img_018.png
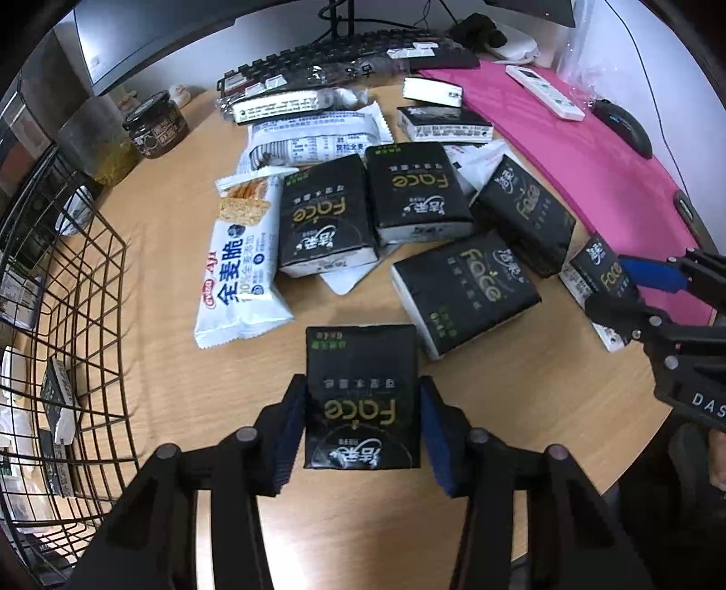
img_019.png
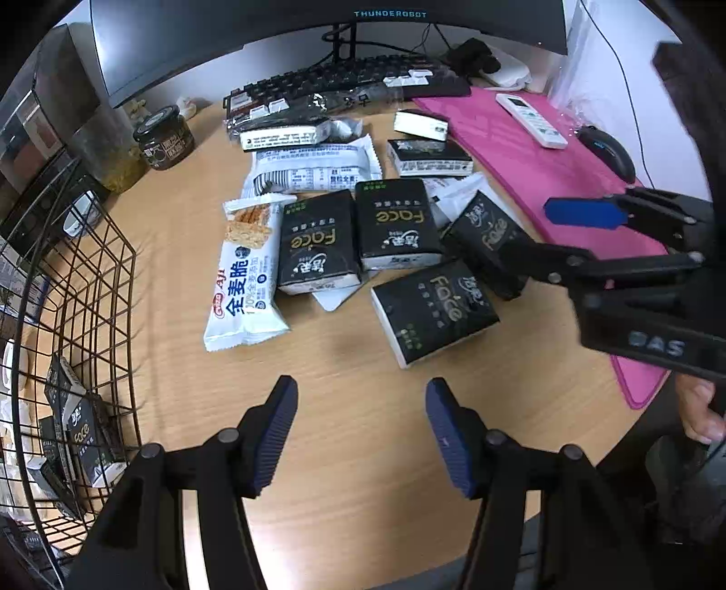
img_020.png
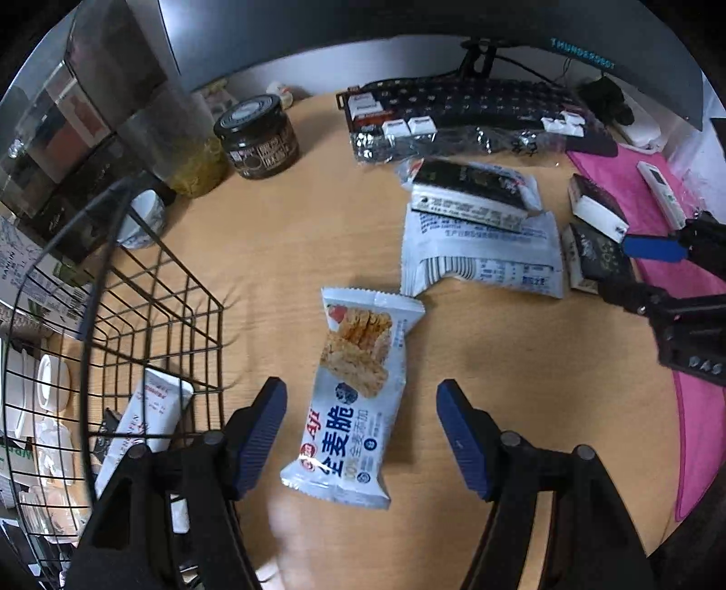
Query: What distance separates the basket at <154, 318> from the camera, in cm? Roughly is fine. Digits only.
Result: 19
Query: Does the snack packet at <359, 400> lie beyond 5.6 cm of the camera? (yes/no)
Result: Yes
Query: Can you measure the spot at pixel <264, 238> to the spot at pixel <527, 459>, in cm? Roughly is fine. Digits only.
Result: 20
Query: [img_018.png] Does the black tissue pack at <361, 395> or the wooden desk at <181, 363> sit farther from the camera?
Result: wooden desk
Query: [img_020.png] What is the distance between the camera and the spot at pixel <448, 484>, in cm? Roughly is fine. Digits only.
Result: 12
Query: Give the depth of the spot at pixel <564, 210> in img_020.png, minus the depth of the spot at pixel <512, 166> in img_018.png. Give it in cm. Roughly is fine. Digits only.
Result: 4
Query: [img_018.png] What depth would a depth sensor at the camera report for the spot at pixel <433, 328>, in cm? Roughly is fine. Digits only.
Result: 11
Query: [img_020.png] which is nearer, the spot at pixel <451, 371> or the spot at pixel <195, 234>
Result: spot at pixel <451, 371>
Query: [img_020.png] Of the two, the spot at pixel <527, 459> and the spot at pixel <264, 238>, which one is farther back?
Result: spot at pixel <264, 238>
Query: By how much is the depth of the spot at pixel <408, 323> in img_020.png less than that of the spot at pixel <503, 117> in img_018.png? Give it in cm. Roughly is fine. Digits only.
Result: 5
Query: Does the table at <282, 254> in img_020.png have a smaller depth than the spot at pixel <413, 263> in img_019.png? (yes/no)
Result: No
